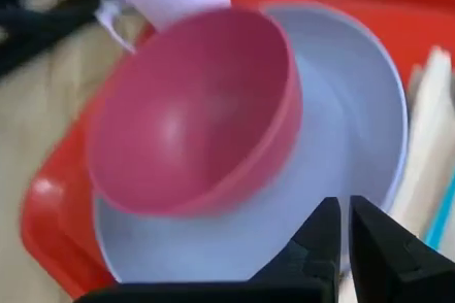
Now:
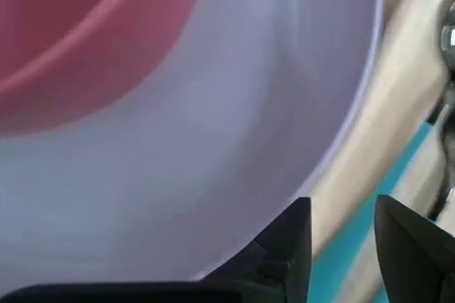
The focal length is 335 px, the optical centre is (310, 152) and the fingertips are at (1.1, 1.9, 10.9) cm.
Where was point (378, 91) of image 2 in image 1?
[419, 152]
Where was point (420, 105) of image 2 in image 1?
[454, 152]
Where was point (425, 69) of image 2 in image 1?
[451, 128]
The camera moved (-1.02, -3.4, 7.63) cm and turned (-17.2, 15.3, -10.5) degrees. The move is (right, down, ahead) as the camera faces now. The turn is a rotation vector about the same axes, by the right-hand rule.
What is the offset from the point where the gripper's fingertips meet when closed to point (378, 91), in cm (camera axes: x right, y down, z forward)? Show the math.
Match in image 1: (419, 152)
Lens distortion: small
Without the rotation = (419, 152) rotated by (17.2, -15.3, 10.5) degrees = (336, 63)
Shift in x = 336 - 378 = -42 px
Pixels from centre = 336 - 310 = 26 px
Depth = (focal length · move right - pixels from centre · move ahead) / shift = (335 · (-1.02) - 26 · 7.63) / (-42) = (-341.7 - 198.38) / (-42) = -540.08 / (-42) = 12.9 cm
Right of the camera = (x - centre x) · depth / focal length = (378 - 310) · 12.9 / 335 = 2.6 cm
Down from the camera = (y - centre y) · depth / focal length = (91 - 152) · 12.9 / 335 = -2.3 cm
Offset = (right, down, depth) - fingertips = (2.6, -2.3, 12.9) - (1.1, 1.9, 10.9) = (1.5, -4.2, 2.0) cm
Would the fingertips close on that exact spot? no
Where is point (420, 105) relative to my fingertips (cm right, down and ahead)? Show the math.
Match in image 1: (454, 152)
Lens distortion: small
Without the rotation = (454, 152) rotated by (17.2, -15.3, 10.5) degrees = (367, 70)
Shift in x = 367 - 420 = -53 px
Pixels from centre = 367 - 310 = 57 px
Depth = (focal length · move right - pixels from centre · move ahead) / shift = (335 · (-1.02) - 57 · 7.63) / (-53) = (-341.7 - 434.91) / (-53) = -776.61 / (-53) = 14.7 cm
Right of the camera = (x - centre x) · depth / focal length = (420 - 310) · 14.7 / 335 = 4.8 cm
Down from the camera = (y - centre y) · depth / focal length = (105 - 152) · 14.7 / 335 = -2.1 cm
Offset = (right, down, depth) - fingertips = (4.8, -2.1, 14.7) - (1.1, 1.9, 10.9) = (3.7, -4.0, 3.8) cm
Would the fingertips close on that exact spot? no
